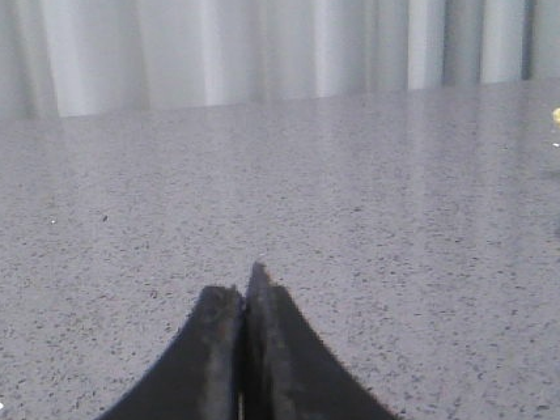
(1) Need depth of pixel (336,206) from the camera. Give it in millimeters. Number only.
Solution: 445
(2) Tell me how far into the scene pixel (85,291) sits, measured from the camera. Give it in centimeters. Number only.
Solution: 35.3
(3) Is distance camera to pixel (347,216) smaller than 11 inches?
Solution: no
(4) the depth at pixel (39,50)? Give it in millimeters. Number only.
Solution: 704
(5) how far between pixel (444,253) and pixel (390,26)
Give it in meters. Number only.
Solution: 0.440
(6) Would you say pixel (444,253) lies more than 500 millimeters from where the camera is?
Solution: no
